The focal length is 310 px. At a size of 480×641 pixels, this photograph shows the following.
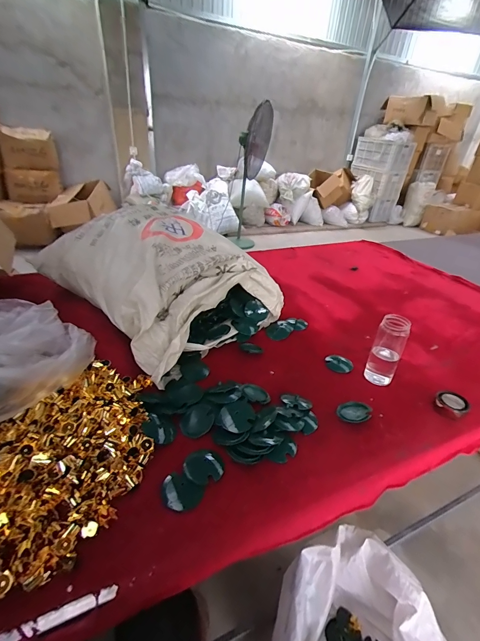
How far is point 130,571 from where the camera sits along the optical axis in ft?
1.443

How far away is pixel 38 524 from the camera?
471 mm

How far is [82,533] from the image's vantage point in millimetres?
470

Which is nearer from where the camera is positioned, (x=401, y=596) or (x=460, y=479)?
(x=401, y=596)

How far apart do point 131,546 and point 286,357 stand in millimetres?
582

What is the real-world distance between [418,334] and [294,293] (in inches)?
16.94

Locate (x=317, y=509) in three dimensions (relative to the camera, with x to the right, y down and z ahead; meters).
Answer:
(0.141, 0.345, 0.558)

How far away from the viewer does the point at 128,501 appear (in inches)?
20.37

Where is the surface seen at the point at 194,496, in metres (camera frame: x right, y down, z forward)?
(-0.082, 0.312, 0.543)

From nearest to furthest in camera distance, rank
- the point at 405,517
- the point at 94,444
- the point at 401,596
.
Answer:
the point at 94,444
the point at 401,596
the point at 405,517

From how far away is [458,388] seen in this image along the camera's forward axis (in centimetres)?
75.8

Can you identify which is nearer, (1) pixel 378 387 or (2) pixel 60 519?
(2) pixel 60 519

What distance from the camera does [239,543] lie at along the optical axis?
49.5 cm

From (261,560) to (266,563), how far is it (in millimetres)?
22

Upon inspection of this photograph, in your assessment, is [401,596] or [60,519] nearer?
[60,519]

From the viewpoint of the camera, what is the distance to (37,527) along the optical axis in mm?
467

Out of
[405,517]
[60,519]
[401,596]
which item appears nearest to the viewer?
[60,519]

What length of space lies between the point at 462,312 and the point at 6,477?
140.6 cm

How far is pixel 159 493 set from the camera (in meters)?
0.540

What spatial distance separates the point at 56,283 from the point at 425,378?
118.6 cm

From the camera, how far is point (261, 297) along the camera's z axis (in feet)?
3.207

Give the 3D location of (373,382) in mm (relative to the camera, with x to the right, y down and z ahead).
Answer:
(354, 163, 813)

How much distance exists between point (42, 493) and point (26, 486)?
0.033 m
